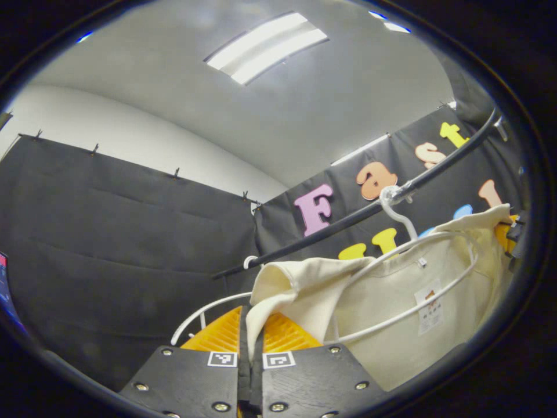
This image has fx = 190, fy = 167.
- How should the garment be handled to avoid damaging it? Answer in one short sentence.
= Grip the fabric gently and avoid pulling hard so it doesn't stretch or tear.
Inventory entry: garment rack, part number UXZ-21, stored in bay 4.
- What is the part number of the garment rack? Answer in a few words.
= Part number UXZ-21
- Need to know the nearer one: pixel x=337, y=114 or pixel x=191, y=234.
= pixel x=191, y=234
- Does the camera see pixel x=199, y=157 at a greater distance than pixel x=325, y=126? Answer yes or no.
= No.
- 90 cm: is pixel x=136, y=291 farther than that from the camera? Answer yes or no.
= No.
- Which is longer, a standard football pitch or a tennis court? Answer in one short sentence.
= A standard football pitch is longer than a tennis court.
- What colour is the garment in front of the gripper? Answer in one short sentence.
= The garment is cream.
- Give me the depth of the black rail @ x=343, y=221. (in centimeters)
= 29
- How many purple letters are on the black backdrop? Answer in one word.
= One
